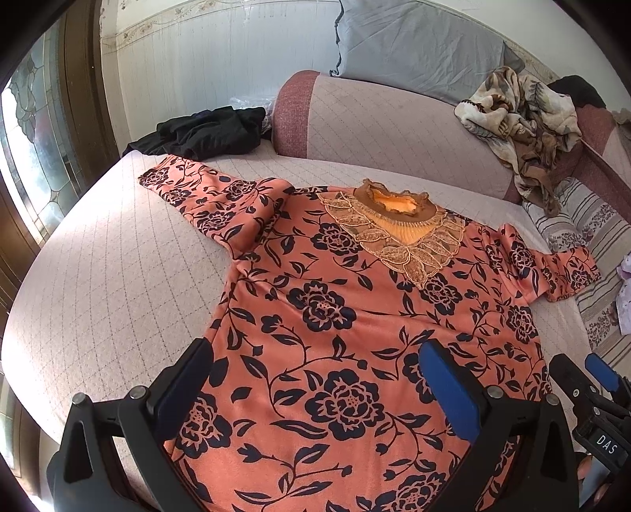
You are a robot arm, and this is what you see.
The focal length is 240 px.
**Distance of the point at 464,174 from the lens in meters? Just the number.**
0.547

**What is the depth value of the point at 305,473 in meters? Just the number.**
0.156

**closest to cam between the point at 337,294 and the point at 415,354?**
point at 415,354

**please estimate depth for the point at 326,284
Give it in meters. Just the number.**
0.288

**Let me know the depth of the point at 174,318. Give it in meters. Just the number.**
0.250

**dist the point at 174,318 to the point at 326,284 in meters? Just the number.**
0.189

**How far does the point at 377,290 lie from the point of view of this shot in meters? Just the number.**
0.297

